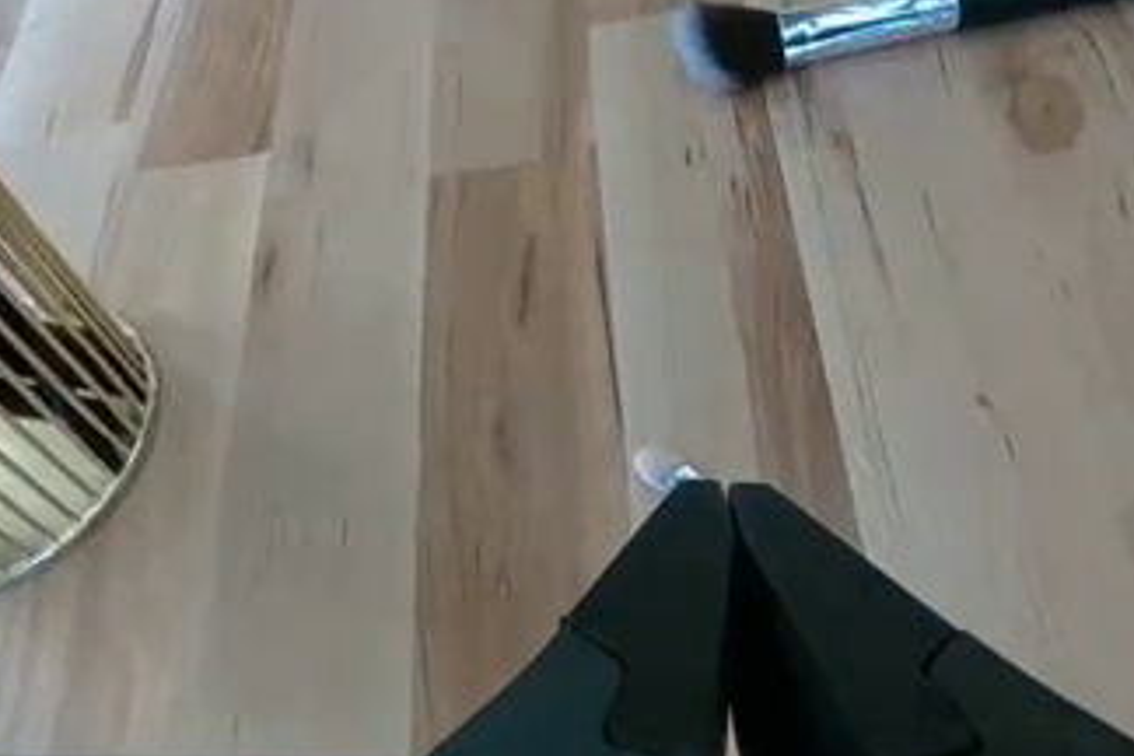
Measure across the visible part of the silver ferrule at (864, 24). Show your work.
True span ≈ 4.5 cm
Edges: (782, 41), (957, 7)
Span in the image = √((957 − 782)² + (41 − 7)²) = 178 px
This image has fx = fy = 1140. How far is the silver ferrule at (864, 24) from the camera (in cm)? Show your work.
Distance from the camera = focal length × true span / span in the image = 1140 × 4.5 / 178 = 28.8 cm
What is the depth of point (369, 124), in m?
0.303
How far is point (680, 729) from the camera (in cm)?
6.1
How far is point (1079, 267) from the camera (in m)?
0.245
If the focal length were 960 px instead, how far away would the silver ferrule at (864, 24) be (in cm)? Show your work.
Distance from the camera = focal length × true span / span in the image = 960 × 4.5 / 178 = 24.3 cm
